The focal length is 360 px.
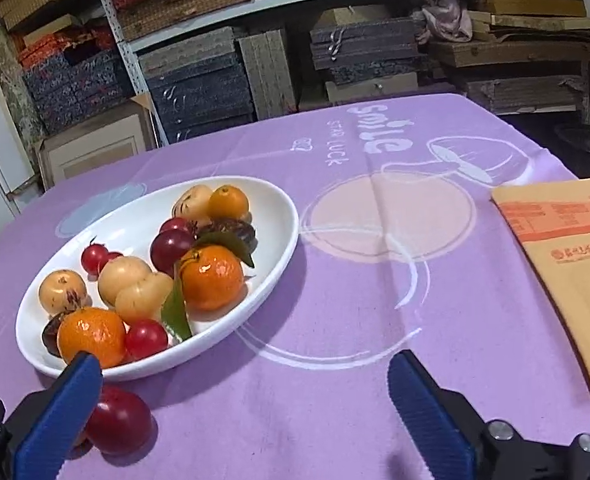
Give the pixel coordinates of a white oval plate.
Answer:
[278, 232]

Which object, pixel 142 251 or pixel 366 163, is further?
pixel 366 163

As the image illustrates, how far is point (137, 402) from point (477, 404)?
0.18 metres

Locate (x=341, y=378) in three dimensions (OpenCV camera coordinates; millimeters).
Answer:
(27, 76, 188)

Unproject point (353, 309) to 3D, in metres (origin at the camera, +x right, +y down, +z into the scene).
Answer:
(0.038, 0.045, 0.231)

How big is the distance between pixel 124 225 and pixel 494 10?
1.37 metres

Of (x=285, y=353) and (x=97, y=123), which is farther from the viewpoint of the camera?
(x=97, y=123)

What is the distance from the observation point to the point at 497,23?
95.2 cm

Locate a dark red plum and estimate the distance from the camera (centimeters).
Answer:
(120, 420), 15.3 centimeters

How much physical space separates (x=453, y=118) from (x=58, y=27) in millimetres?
1711

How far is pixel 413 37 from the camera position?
3.762 ft

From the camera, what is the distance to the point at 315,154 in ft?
1.55

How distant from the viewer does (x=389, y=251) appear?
0.896 feet

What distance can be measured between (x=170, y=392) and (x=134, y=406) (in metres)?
0.04

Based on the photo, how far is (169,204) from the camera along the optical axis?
375 mm

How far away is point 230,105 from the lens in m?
1.33

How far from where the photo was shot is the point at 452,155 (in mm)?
391

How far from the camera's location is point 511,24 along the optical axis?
94.0 centimetres

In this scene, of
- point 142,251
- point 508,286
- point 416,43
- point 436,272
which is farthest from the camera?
point 416,43
